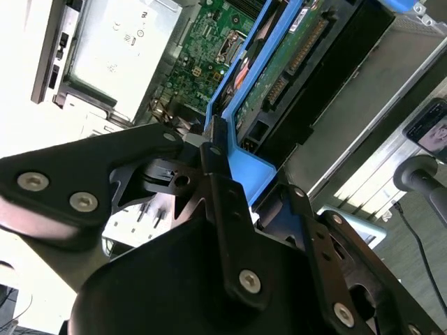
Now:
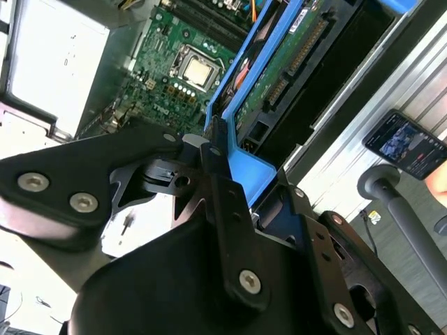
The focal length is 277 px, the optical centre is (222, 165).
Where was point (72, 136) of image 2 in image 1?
[130, 120]
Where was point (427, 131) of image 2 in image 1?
out of view
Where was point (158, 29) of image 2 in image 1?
[208, 14]
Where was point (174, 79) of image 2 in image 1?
[220, 66]
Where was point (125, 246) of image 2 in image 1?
hidden
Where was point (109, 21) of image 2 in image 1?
[176, 0]
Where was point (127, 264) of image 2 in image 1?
on the gripper
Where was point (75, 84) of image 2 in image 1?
[140, 64]
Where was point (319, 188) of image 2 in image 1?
[355, 180]
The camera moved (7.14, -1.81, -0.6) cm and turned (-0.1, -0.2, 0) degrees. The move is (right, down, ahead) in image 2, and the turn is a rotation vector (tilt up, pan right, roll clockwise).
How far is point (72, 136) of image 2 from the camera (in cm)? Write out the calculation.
Match in image 1: (130, 120)
Lens distortion: small
With the camera's turn undone = (130, 120) rotated by (0.1, 0.2, 0) degrees = (131, 120)
Disparity in x = 131 - 72 = 59 px
Pixels from centre = 131 - 222 = -91 px
Depth = (focal length * move right - pixels from centre * move ahead) / disparity = (277 * 7.14 - (-91) * (-0.6)) / 59 = (1977.78 - 54.6) / 59 = 1923.18 / 59 = 32.6 cm
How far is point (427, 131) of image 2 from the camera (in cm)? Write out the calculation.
Match in image 1: out of view, so can't triangulate
Estimated depth ~ 47.6 cm
